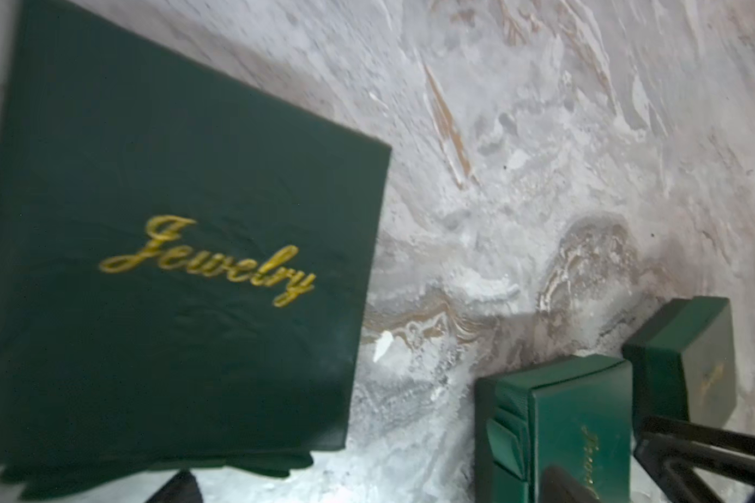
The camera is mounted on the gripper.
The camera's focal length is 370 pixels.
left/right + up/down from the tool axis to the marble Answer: 12.1 centimetres right; 8.5 centimetres up
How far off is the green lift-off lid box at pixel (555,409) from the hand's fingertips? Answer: 9.9 centimetres
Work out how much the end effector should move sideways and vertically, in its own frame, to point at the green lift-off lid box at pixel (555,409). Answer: 7.9 centimetres right; 2.9 centimetres down
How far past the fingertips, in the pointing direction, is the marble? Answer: 17.5 centimetres
